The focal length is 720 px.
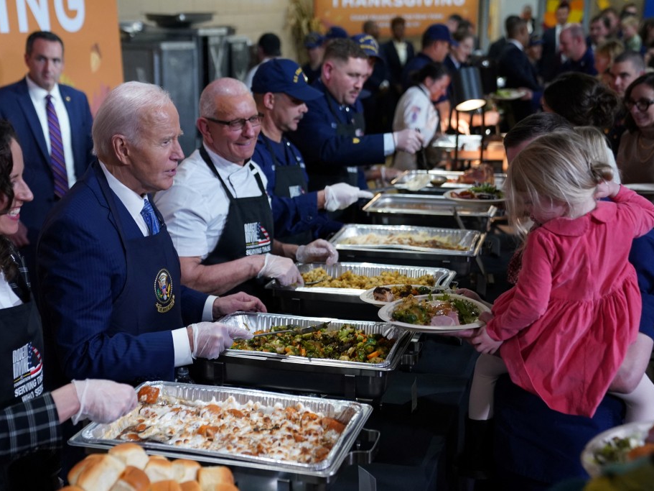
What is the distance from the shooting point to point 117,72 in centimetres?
477

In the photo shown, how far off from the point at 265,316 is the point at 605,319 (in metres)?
1.04

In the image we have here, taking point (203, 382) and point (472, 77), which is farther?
point (472, 77)

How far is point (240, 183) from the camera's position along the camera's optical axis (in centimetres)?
273

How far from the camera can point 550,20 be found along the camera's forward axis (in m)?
14.1

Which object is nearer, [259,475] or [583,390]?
[259,475]

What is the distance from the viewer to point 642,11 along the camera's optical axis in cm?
1386

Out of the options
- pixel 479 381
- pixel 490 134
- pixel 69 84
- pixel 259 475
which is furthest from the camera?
pixel 490 134

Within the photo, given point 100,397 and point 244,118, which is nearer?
point 100,397

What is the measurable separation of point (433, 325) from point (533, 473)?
49 centimetres

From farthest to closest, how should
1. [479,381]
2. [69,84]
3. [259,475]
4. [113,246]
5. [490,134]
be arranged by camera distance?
[490,134] → [69,84] → [479,381] → [113,246] → [259,475]

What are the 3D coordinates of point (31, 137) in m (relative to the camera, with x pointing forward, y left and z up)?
(3.86, 1.59, 0.58)

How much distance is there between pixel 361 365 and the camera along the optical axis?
1.91 metres

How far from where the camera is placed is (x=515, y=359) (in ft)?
6.46

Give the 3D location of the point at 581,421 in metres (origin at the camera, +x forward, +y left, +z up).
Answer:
(1.94, -0.69, -0.48)

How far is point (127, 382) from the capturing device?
6.05 ft

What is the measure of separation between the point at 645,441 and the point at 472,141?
508 centimetres

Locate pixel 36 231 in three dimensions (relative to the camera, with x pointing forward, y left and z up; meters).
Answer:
(3.91, 1.58, 0.08)

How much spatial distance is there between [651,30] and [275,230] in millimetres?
8197

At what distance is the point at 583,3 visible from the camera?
13943 mm

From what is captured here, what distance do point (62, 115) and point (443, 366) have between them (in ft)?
9.00

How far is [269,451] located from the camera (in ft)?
5.03

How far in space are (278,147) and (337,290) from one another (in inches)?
39.2
